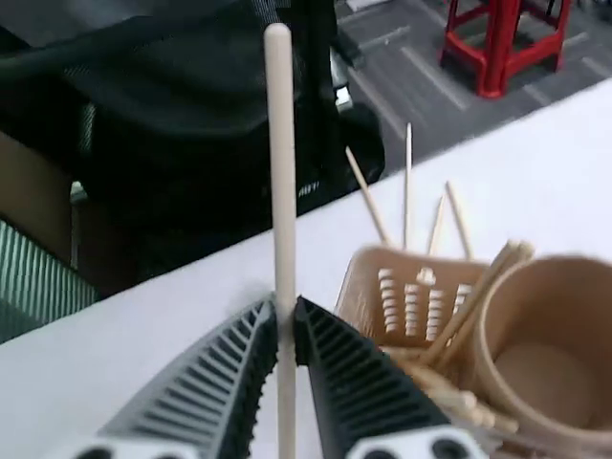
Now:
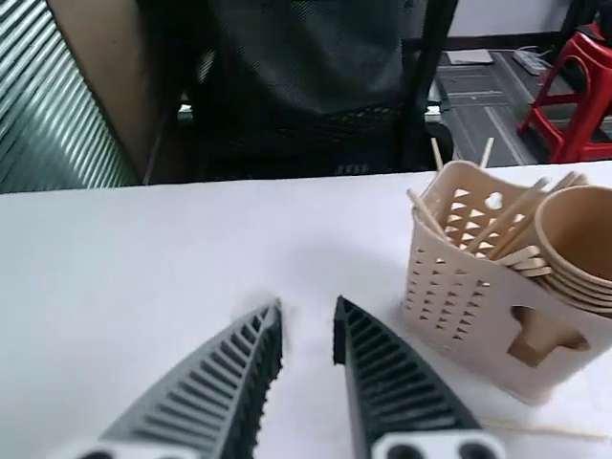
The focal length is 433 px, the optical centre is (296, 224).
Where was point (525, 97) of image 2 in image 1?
[436, 21]
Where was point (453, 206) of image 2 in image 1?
[382, 286]
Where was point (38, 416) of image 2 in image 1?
out of view
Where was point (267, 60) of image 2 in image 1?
[140, 112]
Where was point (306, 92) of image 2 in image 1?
[199, 128]
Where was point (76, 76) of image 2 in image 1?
out of view
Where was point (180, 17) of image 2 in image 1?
[21, 100]
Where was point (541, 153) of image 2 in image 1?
[468, 78]
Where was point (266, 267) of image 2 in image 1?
hidden
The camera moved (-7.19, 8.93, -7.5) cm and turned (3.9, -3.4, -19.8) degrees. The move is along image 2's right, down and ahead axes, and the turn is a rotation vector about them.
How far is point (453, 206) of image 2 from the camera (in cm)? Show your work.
Match in image 1: (382, 286)
Lens distortion: small
With the camera's turn undone = (382, 286) rotated by (-3.9, 3.4, 19.8) degrees = (378, 348)
Disparity in y = 348 − 206 = 142 px
Pixels from centre = 348 − 224 = 124 px
Depth = (focal length × move down − pixels from centre × move ahead) / disparity = (433 × 8.93 − 124 × (-7.5)) / 142 = (3866.69 − (-930)) / 142 = 4796.69 / 142 = 33.8 cm
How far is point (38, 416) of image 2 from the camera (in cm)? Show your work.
Match in image 1: out of view, so can't triangulate
Depth by eye ≈ 35.2 cm
